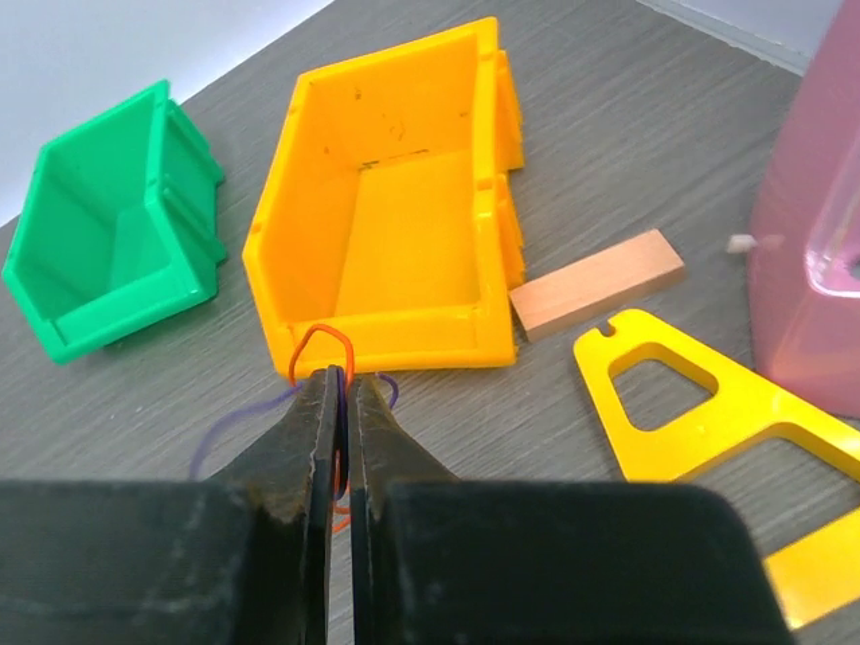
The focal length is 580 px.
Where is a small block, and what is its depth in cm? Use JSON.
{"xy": [594, 282], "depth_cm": 27.3}
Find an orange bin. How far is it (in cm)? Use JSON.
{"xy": [411, 229], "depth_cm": 35.2}
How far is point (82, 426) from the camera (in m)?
0.38
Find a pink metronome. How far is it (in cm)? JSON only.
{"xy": [848, 202], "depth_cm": 16.8}
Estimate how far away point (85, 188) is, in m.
0.46
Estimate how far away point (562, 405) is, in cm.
26.0
